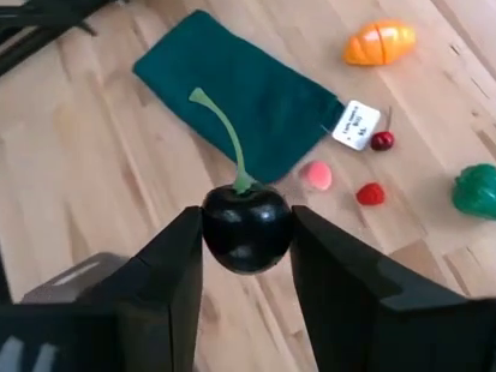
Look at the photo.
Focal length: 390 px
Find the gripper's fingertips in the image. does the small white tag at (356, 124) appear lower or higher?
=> higher
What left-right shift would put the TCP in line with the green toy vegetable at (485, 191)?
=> 22.5 centimetres right
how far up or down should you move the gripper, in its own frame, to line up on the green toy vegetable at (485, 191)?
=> 9.1 centimetres down
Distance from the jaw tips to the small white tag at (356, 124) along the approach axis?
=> ~31.1 centimetres
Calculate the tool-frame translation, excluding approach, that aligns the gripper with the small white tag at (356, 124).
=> 14.2 centimetres right and 5.9 centimetres down
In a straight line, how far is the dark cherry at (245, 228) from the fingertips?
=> ~1.2 centimetres
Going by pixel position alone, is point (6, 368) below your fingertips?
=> yes
